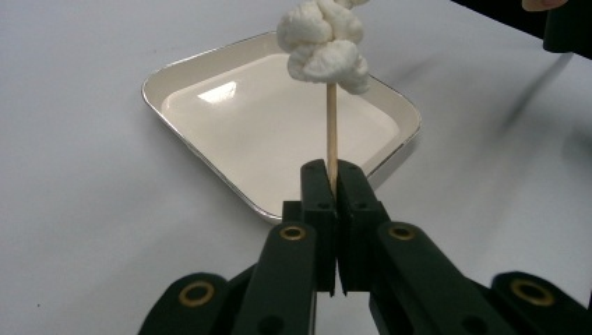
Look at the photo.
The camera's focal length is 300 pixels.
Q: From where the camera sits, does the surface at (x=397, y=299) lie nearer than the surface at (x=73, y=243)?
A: Yes
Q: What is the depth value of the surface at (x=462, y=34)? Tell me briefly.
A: Somewhere near 37.6 centimetres.
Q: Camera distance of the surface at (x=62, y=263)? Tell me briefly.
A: Estimated at 13.3 centimetres.
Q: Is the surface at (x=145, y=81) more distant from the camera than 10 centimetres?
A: Yes
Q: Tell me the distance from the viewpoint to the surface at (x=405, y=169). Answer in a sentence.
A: That's 20.7 centimetres.
